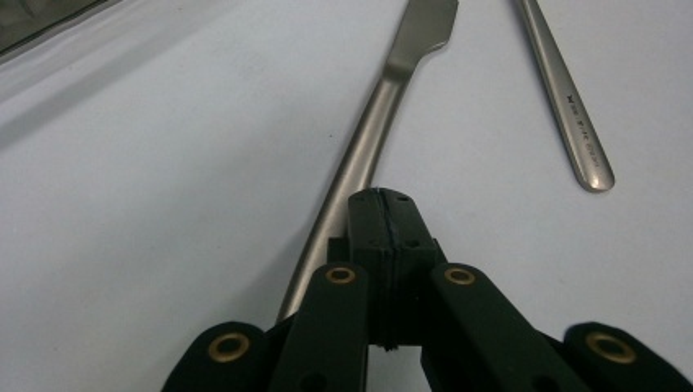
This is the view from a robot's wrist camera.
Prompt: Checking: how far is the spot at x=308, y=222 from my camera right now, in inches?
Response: About 4.5 inches.

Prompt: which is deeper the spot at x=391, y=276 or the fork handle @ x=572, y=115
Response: The fork handle @ x=572, y=115.

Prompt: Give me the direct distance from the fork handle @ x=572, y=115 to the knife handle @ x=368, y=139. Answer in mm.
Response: About 81 millimetres.

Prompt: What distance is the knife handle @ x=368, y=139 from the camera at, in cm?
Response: About 12.7 centimetres.

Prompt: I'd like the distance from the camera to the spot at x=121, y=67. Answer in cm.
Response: About 12.9 centimetres.

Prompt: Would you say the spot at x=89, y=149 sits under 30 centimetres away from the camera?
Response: Yes.

